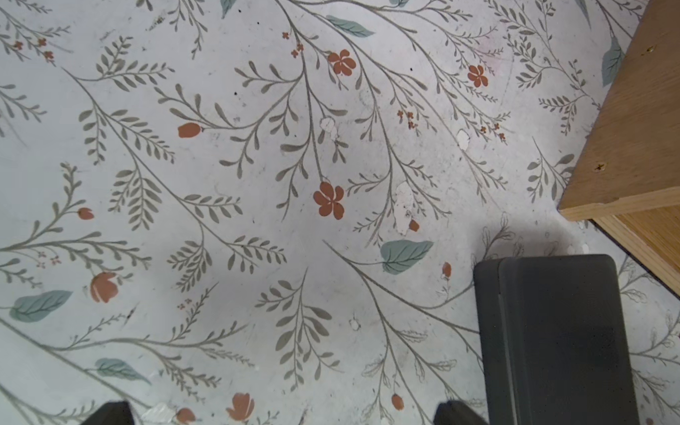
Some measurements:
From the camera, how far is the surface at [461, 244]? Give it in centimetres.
20.0 centimetres
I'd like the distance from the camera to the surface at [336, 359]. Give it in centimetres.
16.5 centimetres
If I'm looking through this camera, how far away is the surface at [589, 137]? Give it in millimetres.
246 millimetres
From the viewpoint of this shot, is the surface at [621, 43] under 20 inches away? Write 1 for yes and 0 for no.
1
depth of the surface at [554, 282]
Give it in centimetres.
18.8 centimetres
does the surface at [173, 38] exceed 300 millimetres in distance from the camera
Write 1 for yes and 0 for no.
0
